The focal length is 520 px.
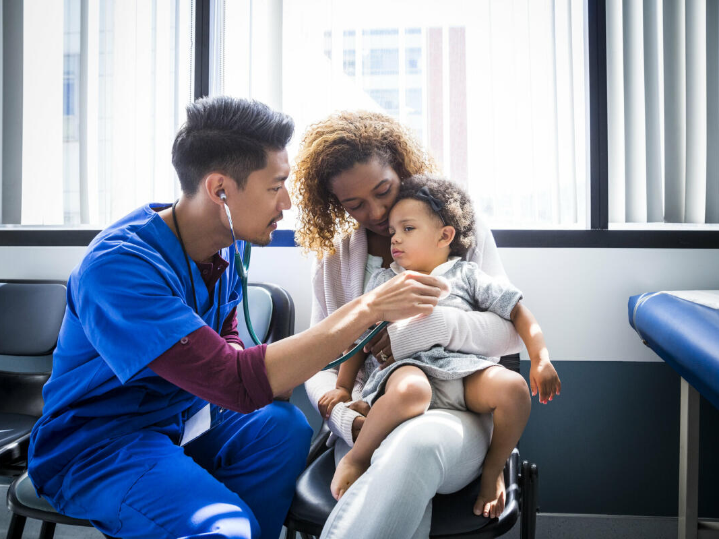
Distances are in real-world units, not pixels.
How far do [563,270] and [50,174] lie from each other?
1957mm

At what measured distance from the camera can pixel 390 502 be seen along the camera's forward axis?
34.4 inches

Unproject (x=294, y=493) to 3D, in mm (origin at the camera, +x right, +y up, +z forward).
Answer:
(-135, -468, 1089)

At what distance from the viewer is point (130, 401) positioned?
3.40ft

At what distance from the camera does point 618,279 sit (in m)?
1.74

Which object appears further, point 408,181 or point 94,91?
point 94,91

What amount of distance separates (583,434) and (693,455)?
1.25 ft

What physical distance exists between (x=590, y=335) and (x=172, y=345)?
4.57 feet

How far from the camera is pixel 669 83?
1787 millimetres

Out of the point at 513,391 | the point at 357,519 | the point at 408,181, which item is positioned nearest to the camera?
the point at 357,519

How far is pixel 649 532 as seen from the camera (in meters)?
1.74

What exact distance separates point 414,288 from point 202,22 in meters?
1.47

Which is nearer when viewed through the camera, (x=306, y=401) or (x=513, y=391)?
(x=513, y=391)

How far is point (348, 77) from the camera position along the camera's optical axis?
190cm

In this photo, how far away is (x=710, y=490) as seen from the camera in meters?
1.73

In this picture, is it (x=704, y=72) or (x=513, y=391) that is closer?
(x=513, y=391)

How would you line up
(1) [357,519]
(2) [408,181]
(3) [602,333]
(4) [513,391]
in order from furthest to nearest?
(3) [602,333] > (2) [408,181] > (4) [513,391] > (1) [357,519]

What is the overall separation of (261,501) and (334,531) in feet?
0.95

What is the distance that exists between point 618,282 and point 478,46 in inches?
37.1

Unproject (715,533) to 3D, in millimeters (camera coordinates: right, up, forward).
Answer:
(986, -730, 1459)

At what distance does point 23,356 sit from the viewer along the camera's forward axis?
1.91 metres

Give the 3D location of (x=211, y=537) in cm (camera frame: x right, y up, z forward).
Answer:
(-24, -44, 85)

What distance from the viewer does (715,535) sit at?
57.5 inches
